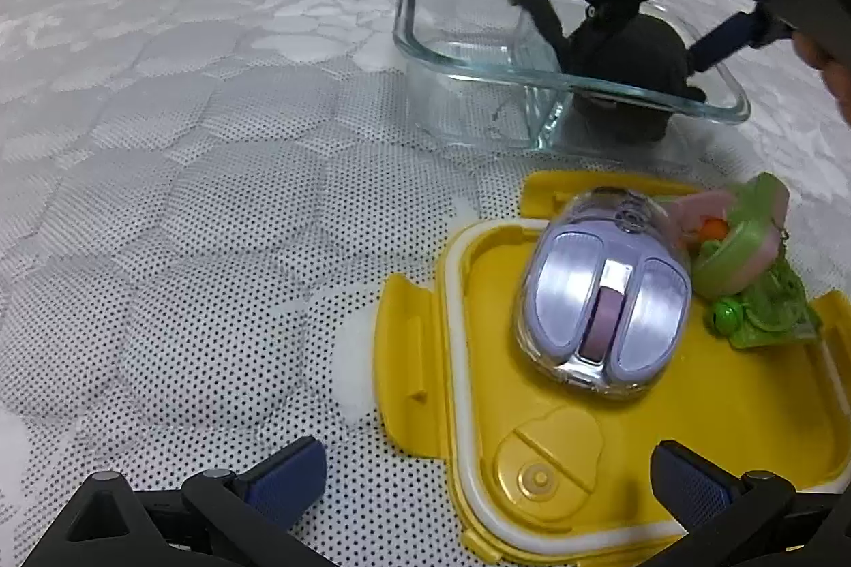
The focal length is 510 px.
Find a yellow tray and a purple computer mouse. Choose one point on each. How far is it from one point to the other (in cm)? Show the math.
Yellow tray: at (547, 480), depth ≈ 16.2 cm
Purple computer mouse: at (605, 298), depth ≈ 16.6 cm
Gap across the image ≈ 6.3 cm
Depth gap = 16.6 - 16.2 = 0.4 cm
Straight-line distance = √(gap across the image² + depth gap²) = √(6.3² + 0.4²) = 6.3 cm
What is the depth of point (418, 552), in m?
0.145
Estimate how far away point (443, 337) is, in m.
0.179
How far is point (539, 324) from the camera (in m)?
0.167
